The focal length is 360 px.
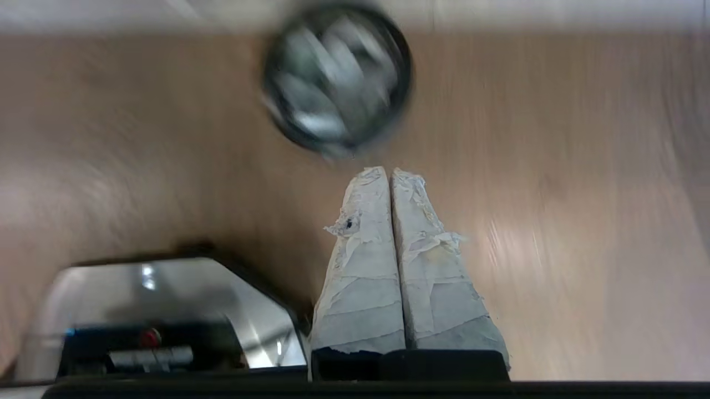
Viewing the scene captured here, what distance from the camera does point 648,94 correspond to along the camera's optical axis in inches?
32.47

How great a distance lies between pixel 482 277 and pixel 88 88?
101.6 centimetres

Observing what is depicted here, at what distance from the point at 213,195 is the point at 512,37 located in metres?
0.772

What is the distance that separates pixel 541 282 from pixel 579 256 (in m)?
0.107

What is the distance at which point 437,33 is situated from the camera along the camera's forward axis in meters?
0.810

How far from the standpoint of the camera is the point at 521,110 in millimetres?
814

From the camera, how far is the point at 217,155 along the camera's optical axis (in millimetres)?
808

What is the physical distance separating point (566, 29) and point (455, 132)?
0.352m

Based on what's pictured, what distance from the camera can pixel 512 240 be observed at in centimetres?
83.7

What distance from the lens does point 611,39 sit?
2.678 ft

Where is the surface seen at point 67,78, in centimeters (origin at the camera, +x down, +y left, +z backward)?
(-28.2, 65.9, -81.0)

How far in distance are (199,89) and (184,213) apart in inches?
11.17

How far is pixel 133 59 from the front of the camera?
2.661 ft

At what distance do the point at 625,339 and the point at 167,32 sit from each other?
1.308 meters

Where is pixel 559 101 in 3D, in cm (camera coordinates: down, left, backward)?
(-23.1, -47.0, -81.5)

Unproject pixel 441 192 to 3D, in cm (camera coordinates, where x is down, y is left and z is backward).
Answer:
(-2.1, -19.5, -81.3)

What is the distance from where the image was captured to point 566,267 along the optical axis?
84.3cm

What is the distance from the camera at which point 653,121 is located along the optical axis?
2.714 feet
